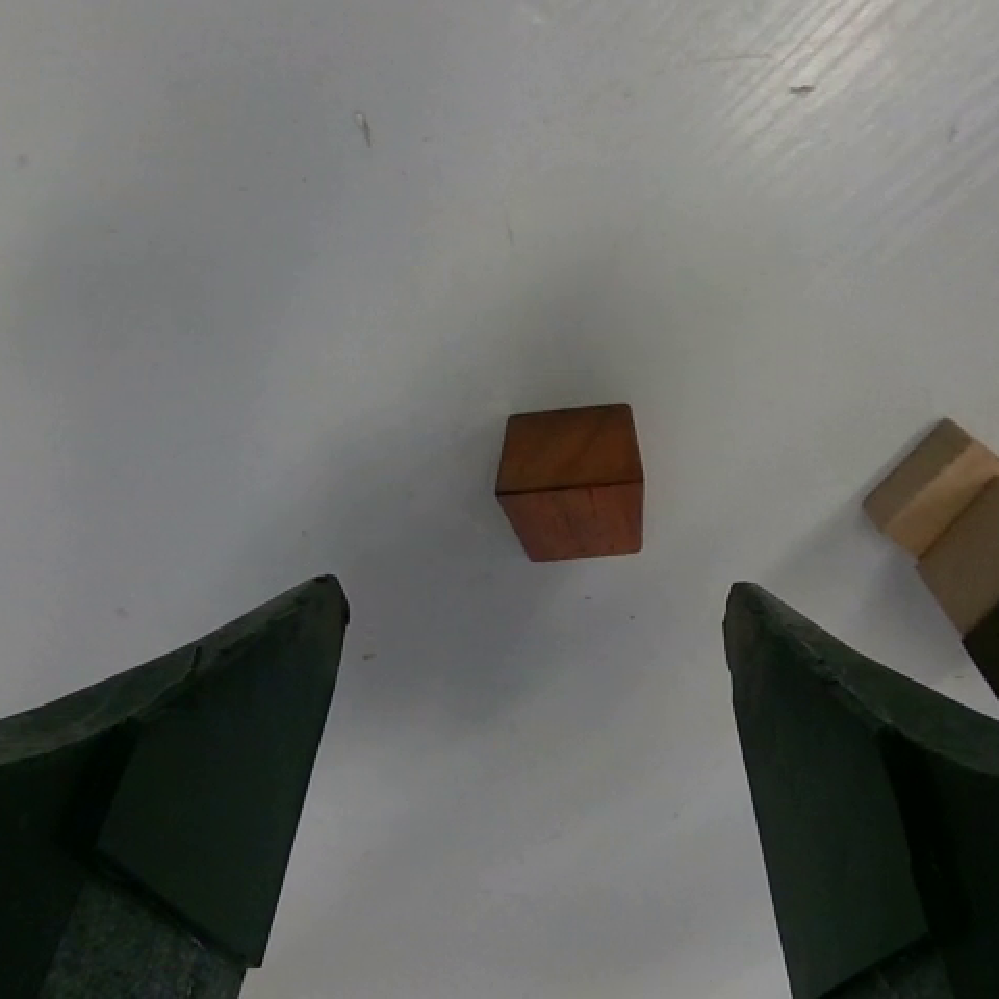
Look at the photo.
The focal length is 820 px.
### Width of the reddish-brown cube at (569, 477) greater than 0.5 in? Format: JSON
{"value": true}

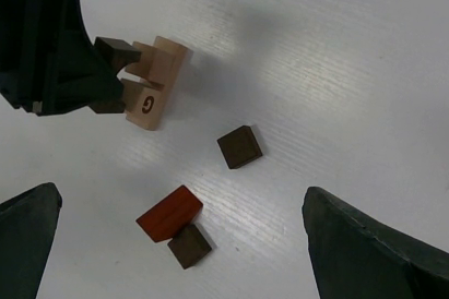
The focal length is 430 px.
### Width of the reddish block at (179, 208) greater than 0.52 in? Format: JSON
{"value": true}

